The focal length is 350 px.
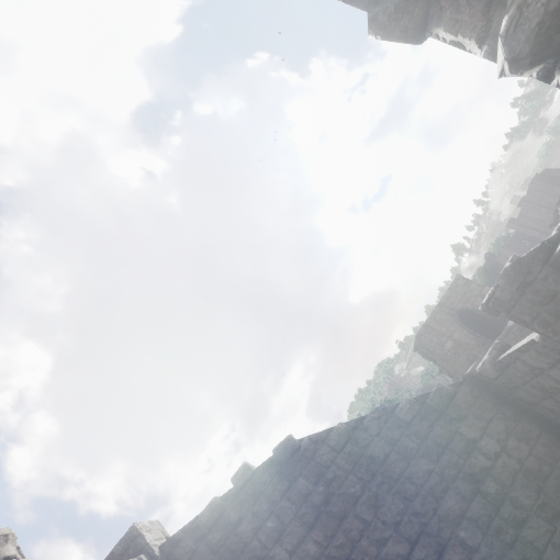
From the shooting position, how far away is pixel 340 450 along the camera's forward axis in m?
8.88

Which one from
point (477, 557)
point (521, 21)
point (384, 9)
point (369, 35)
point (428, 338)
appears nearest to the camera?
point (521, 21)

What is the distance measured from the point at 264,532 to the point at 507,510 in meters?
5.55

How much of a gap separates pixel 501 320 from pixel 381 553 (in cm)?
2347

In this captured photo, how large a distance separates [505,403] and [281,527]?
635cm

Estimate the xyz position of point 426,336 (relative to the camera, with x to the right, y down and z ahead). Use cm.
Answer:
(1103, 445, 2694)

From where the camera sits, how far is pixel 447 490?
8.00m

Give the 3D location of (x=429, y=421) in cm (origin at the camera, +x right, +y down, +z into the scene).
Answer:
(380, 365, 891)

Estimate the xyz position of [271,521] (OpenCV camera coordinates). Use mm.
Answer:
(-222, 6031, 8315)

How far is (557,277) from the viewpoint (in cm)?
499

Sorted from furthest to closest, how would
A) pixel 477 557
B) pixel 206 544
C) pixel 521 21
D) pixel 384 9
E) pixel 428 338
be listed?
1. pixel 428 338
2. pixel 206 544
3. pixel 477 557
4. pixel 384 9
5. pixel 521 21

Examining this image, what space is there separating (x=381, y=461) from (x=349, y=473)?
849 millimetres

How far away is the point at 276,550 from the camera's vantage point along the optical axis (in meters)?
7.96

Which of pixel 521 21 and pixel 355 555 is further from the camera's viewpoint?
pixel 355 555

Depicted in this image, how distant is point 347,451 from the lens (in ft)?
29.1

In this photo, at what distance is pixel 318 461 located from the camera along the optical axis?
8844 millimetres

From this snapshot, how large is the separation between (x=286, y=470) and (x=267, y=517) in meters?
1.18

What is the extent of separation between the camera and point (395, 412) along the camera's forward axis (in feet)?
30.0

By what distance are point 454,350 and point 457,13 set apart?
2704 cm

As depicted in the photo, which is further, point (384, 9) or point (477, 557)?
point (477, 557)

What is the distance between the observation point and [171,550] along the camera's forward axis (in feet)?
27.6

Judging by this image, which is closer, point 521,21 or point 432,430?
point 521,21

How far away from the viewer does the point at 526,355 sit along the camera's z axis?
7069mm
